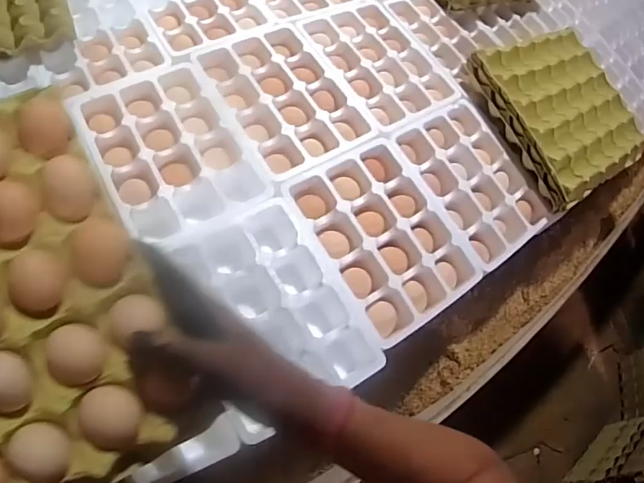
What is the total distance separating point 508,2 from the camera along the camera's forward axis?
934 millimetres

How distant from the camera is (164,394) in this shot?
309 millimetres

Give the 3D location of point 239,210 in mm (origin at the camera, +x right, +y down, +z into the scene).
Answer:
(-96, -36, 579)

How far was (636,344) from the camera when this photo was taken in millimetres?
1662

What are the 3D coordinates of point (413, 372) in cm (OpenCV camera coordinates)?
(14.4, 20.4, 74.7)

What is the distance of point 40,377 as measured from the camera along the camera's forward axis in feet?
0.911

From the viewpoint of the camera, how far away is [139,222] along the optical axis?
0.565m

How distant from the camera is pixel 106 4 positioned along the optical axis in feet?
2.211

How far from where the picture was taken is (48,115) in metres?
0.308

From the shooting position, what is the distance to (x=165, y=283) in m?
0.320

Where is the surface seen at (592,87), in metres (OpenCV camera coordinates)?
(0.514, -0.251, 0.804)

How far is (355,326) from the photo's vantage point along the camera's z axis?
577 millimetres
